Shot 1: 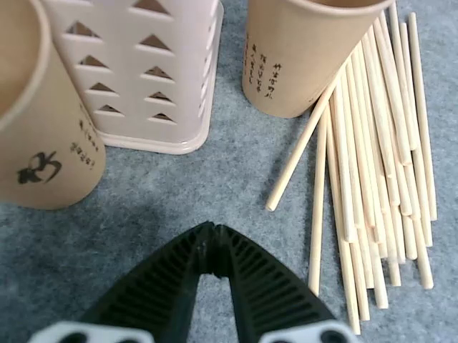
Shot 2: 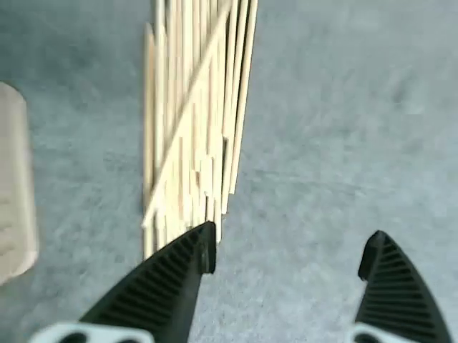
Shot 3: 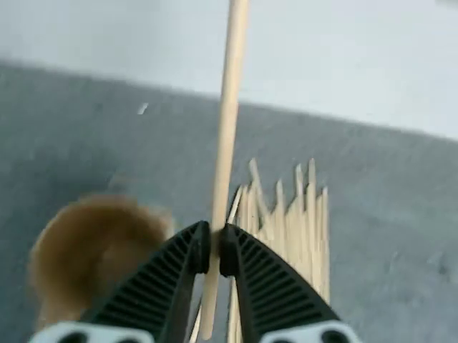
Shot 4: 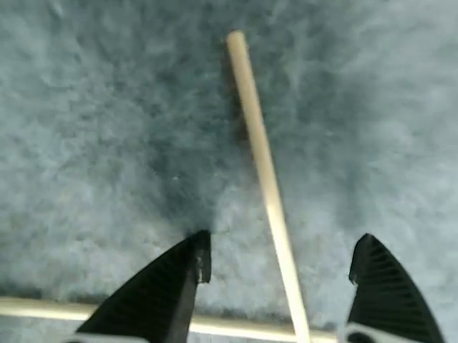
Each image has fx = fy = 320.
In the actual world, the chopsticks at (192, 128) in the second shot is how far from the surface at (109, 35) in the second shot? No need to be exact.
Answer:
Around 10 cm
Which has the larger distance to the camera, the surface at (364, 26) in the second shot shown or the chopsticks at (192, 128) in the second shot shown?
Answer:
The surface at (364, 26) in the second shot shown
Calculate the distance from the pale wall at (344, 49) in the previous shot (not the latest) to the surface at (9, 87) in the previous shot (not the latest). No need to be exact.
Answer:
Around 46 cm
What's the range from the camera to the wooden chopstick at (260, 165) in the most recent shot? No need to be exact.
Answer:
Around 12 cm
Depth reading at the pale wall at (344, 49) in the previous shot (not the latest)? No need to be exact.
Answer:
Around 39 cm
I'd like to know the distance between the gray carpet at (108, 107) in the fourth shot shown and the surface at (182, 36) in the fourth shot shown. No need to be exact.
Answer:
Around 3 cm
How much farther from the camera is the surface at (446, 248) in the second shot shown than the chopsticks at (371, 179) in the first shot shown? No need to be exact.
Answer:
13 cm
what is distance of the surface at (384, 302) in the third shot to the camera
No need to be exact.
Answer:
Around 37 cm
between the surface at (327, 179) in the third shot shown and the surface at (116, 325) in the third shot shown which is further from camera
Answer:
The surface at (327, 179) in the third shot shown
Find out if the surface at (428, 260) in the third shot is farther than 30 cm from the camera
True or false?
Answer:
True
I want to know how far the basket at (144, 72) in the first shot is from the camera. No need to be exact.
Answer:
Around 13 cm
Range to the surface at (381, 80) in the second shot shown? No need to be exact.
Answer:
Around 30 cm
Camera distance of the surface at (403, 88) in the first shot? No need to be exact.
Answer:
Around 23 cm
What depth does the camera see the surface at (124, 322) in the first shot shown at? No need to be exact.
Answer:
Around 8 cm
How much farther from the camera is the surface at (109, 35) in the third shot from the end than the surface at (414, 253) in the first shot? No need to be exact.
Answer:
8 cm
